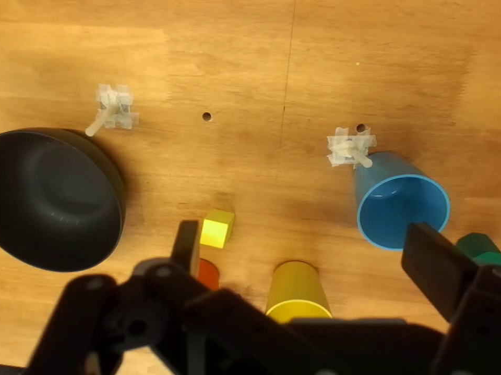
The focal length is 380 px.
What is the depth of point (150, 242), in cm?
49.0
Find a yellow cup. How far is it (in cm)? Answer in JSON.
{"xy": [297, 297], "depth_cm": 39.6}
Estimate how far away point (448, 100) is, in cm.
36.9
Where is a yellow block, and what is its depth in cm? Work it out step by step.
Position in the image: (218, 222)
Edges: (212, 246), (221, 210)
Size in pixels = √((221 - 212)² + (246 - 210)²) = 37 px
Actual size ≈ 4.2 cm
Depth = focal length × actual size / size in pixels = 380 × 4.2 / 37 = 43.1 cm
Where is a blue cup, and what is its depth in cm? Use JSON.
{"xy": [401, 198], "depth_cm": 40.3}
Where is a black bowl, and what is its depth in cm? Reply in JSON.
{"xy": [44, 186], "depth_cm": 46.7}
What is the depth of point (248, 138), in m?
0.411
